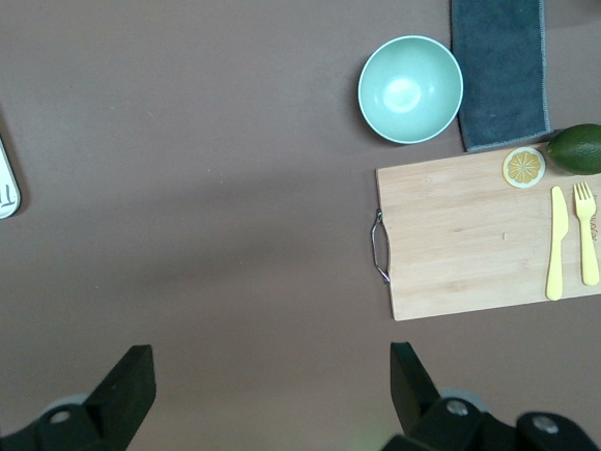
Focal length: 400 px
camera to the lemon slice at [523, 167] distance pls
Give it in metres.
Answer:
0.562 metres
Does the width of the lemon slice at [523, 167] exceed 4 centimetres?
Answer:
yes
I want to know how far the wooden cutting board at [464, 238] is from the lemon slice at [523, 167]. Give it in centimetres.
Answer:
12.9 centimetres
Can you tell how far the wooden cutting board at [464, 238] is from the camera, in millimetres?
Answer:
587 millimetres
